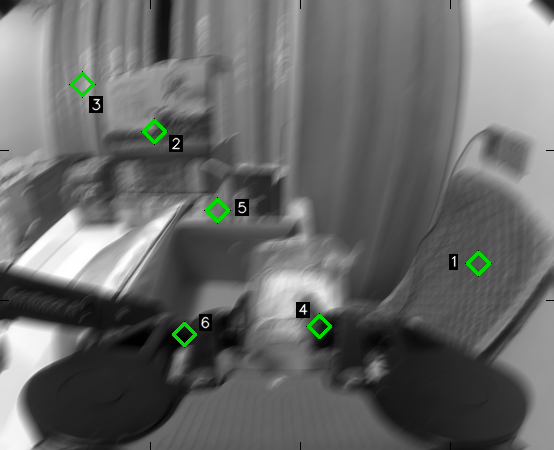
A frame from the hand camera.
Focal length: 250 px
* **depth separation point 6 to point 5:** 0.485 m
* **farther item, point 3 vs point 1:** point 3
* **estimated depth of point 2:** 0.456 m
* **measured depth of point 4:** 0.094 m
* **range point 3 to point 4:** 1.962 m
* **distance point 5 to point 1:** 0.618 m
